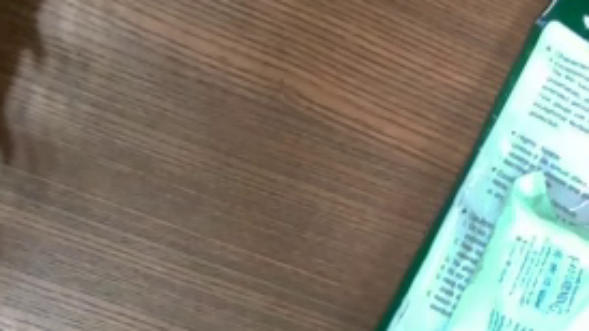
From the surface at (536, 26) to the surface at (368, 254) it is 10.7 cm.
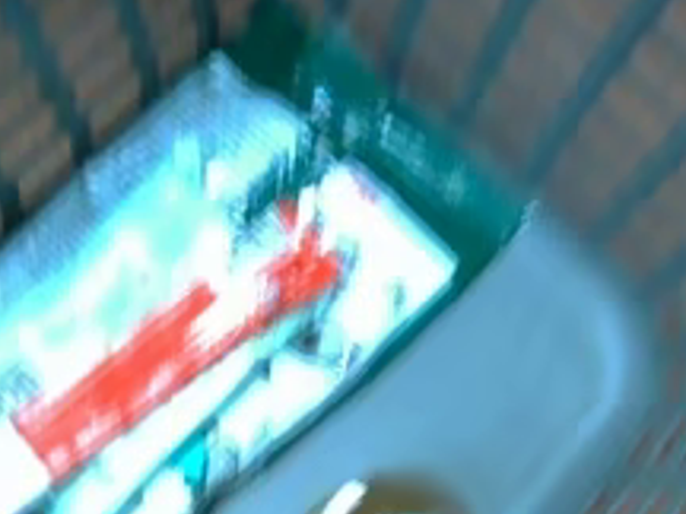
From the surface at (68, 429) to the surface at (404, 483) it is 12.2 cm.
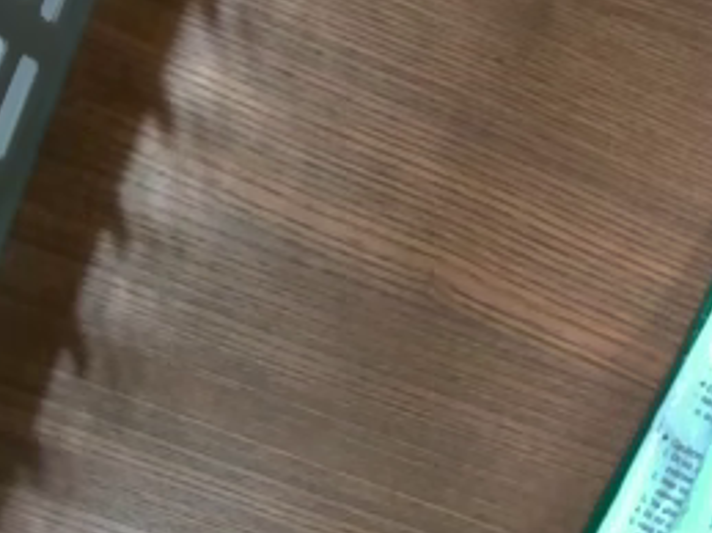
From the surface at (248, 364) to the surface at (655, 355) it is 12.2 cm.
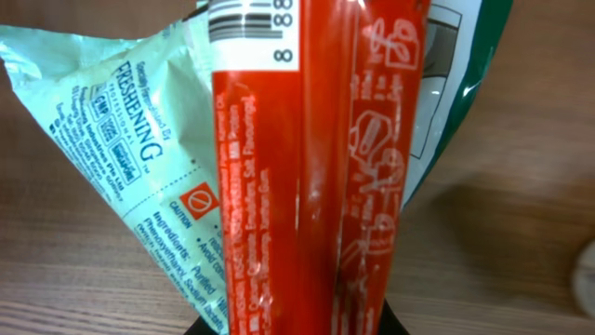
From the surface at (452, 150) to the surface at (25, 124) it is 27.2 cm.
